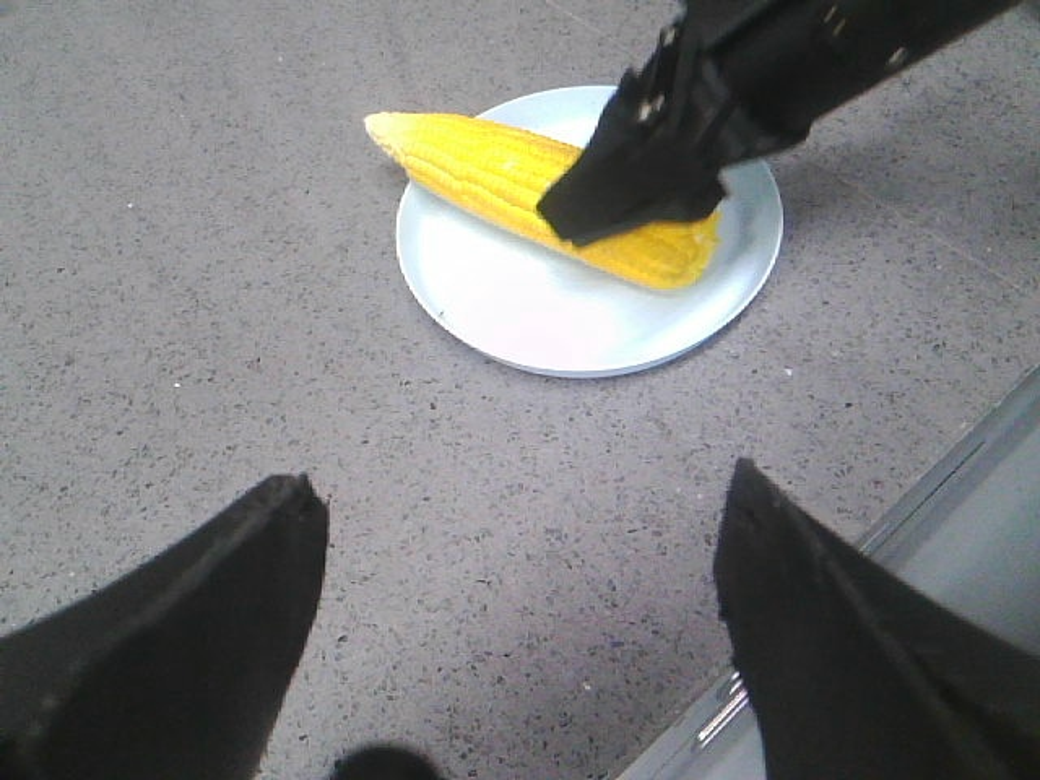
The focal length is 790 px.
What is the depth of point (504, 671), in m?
0.287
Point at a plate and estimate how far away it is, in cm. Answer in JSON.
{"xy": [522, 301], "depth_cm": 37.5}
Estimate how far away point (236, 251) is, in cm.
41.8
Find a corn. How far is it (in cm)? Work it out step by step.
Location: (489, 166)
Opposite edges: (518, 233), (557, 142)
Apparent span = √((557 - 518)² + (233 - 142)²) = 99 px
Real span ≈ 4.4 cm
Depth = focal length × real span / apparent span = 790 × 4.4 / 99 = 35.1 cm
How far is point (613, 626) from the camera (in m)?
0.292
